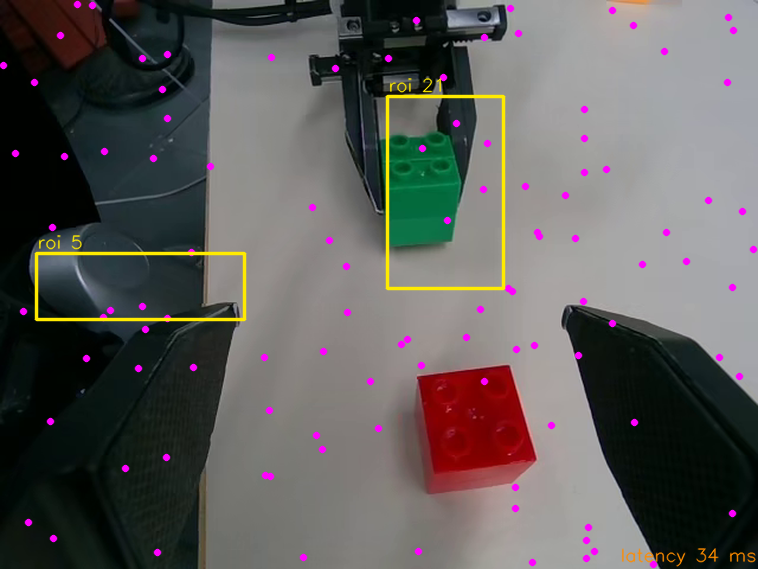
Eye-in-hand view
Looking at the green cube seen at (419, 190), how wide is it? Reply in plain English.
The true width of the green cube seen at (419, 190) is 30 mm.
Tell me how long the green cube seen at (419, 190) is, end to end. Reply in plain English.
The overall length of the green cube seen at (419, 190) works out to 46 mm.
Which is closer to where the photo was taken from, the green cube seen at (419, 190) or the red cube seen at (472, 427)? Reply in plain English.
Measured from the camera, the closer of the green cube seen at (419, 190) and the red cube seen at (472, 427) is the red cube.
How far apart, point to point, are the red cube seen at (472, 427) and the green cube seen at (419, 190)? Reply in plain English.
The red cube seen at (472, 427) and the green cube seen at (419, 190) are 93 mm apart.
